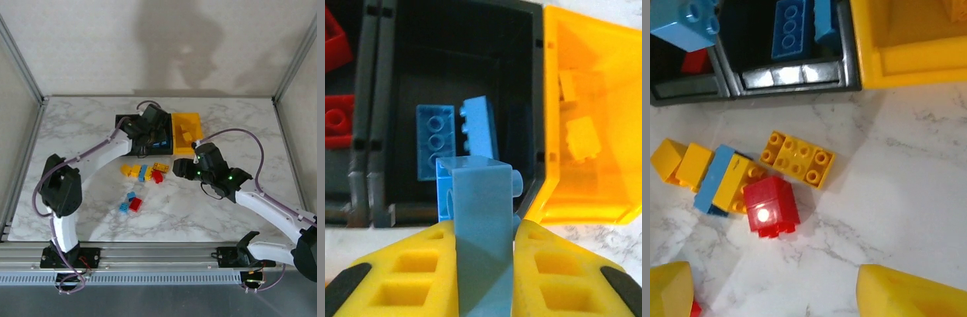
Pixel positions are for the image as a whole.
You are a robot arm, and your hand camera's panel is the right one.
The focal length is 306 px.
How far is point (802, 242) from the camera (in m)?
0.253
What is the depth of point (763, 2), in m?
0.309
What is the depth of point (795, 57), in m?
0.277
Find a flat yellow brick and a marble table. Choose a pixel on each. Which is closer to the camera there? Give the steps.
Flat yellow brick: at (798, 157), depth ≈ 25.3 cm
Marble table: at (928, 205), depth ≈ 21.5 cm
Compare the depths: 21.5 < 25.3
Closer: marble table
